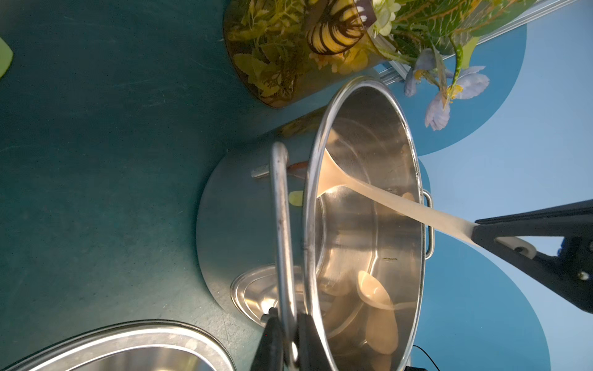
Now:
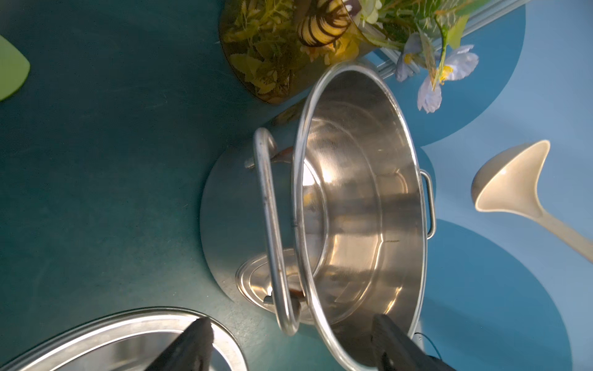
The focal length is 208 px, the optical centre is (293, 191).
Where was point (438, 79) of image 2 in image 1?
[449, 99]
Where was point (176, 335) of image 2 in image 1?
[165, 350]
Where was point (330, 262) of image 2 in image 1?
[324, 275]
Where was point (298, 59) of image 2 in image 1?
[305, 64]
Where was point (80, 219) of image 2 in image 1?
[65, 226]
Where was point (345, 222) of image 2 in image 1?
[342, 236]
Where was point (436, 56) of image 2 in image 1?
[447, 74]
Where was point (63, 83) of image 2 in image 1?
[51, 76]
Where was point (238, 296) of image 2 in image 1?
[232, 308]
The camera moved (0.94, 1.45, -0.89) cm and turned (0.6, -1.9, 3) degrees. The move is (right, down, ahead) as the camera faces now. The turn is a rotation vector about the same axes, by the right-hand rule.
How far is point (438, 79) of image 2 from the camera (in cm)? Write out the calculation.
In image 1: (449, 99)
Lens distortion: small, but non-square pixels can throw off triangulation
Depth ≈ 21.0 cm
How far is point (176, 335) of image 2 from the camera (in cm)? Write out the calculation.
In image 1: (165, 350)
Lens distortion: small, but non-square pixels can throw off triangulation
Depth ≈ 21.1 cm
